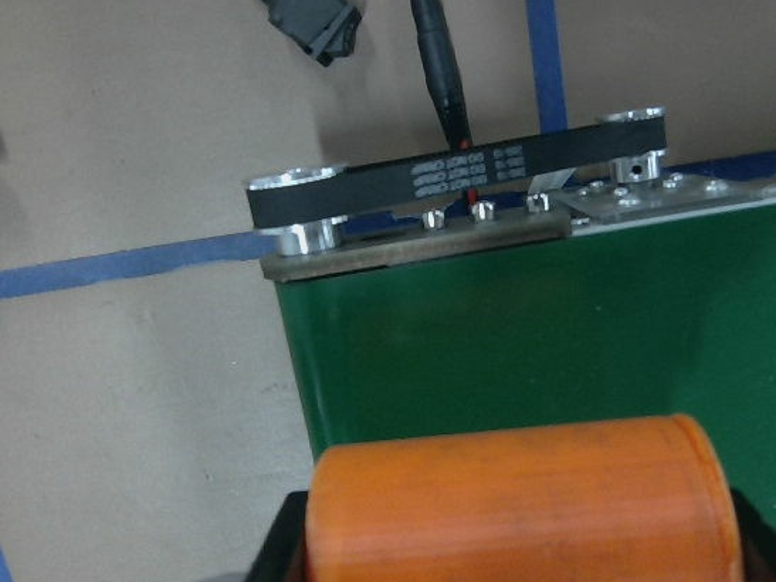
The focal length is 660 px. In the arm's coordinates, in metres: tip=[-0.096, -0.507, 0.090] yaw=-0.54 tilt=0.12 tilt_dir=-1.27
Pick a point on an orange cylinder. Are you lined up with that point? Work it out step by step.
Orange cylinder: pixel (518, 511)
Going straight down, the gripper lands at: (468, 372)
Gap right in the picture: about -0.005 m (measured in the arm's xy plane; from this camera angle, the point appears right of the landing spot)
Gap up in the picture: about 0.025 m (measured in the arm's xy plane; from this camera angle, the point appears below the landing spot)
Picture right, in the arm's axes = (cos(yaw), sin(yaw)) = (cos(-0.54), sin(-0.54)) = (0.858, -0.514)
Picture up, in the arm's axes = (-sin(yaw), cos(yaw)) = (0.514, 0.858)
Move = gap right * picture right + gap up * picture up = -0.005 * (0.858, -0.514) + 0.025 * (0.514, 0.858) = (0.009, 0.024) m
Target = tip + move = (-0.096, -0.507) + (0.009, 0.024) = (-0.087, -0.483) m
Distance to move = sqrt(0.009^2 + 0.024^2) = 0.026 m
Lined up (within 0.02 m)? 0.026 >= 0.02, so no
